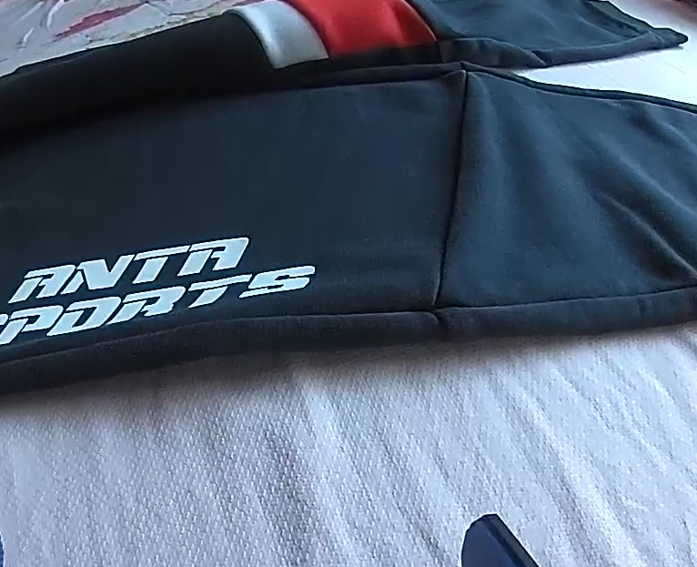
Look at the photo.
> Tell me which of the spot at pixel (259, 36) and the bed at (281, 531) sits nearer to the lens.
The bed at (281, 531) is closer.
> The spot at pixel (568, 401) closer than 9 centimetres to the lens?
no
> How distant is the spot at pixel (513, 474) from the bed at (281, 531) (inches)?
I get 2.6 inches.
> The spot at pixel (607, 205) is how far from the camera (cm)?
The depth is 22.3 centimetres.
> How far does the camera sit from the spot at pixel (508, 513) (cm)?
Depth: 13.9 centimetres.
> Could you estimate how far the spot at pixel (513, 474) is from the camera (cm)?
It's about 14.8 centimetres away.
